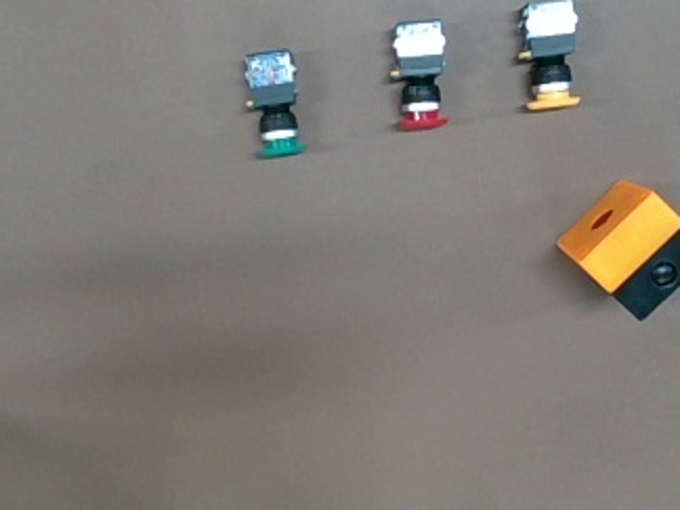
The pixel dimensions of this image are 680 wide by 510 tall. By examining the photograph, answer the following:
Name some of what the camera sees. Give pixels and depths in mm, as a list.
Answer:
- green-capped button (275, 101): 616 mm

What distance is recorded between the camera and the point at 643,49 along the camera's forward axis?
2.043 feet

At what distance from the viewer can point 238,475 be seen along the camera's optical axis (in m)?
0.708

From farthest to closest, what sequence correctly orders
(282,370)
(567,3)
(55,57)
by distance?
(282,370), (55,57), (567,3)

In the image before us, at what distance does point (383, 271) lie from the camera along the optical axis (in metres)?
0.666

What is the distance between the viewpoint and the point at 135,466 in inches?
27.88

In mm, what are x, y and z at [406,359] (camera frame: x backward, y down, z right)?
(-682, 88, 55)

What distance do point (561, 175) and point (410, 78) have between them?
14.3 centimetres

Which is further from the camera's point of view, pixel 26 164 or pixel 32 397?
pixel 32 397

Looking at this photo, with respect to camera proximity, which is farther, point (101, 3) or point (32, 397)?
point (32, 397)

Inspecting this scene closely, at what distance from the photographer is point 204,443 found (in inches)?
27.64

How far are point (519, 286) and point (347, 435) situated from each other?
19.3 centimetres

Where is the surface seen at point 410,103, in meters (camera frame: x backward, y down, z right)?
(-0.611, -0.113, 0.052)

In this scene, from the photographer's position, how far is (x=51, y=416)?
69.8 cm

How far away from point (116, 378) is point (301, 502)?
0.637 ft

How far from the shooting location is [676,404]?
0.684 meters

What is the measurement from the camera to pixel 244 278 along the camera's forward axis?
2.197 ft

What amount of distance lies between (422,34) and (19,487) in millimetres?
521
